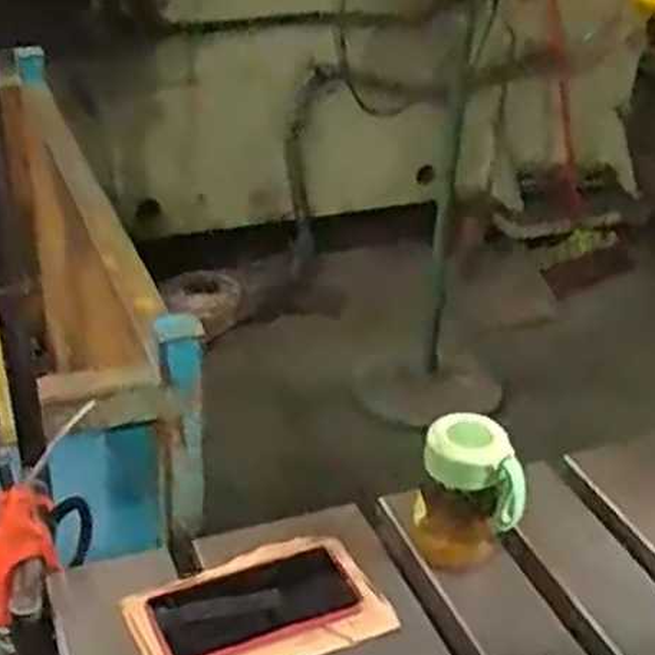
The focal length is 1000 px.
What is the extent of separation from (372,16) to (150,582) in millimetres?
2169

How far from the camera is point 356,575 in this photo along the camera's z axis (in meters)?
0.862

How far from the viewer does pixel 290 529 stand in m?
0.918

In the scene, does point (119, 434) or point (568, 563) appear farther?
point (119, 434)

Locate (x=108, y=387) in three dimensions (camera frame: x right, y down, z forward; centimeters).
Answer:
(-23.7, 6.5, 107.1)

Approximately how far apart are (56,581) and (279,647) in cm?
19.7

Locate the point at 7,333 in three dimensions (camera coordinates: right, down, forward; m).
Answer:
(-0.313, 0.006, 0.964)

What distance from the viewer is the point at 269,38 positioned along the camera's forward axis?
2.769m

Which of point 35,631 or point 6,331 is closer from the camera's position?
point 35,631

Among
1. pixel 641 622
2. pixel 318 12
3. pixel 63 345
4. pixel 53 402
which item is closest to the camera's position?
pixel 641 622

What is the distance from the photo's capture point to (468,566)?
884mm

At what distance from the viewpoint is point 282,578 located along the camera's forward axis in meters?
0.841

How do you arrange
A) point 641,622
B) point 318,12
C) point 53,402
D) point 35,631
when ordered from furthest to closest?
point 318,12 → point 53,402 → point 641,622 → point 35,631

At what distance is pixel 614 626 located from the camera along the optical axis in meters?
0.945

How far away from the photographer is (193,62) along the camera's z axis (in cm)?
280.7

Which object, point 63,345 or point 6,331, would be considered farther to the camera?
point 63,345

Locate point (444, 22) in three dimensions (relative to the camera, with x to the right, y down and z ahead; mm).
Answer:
(301, -791, 2652)

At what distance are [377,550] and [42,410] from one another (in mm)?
397

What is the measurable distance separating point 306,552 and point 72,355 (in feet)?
1.992

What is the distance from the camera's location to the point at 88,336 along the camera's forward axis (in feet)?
4.410

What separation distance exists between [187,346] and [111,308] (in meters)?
0.288

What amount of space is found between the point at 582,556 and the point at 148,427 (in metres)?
0.489

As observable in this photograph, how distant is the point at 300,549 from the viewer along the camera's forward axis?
2.887 ft
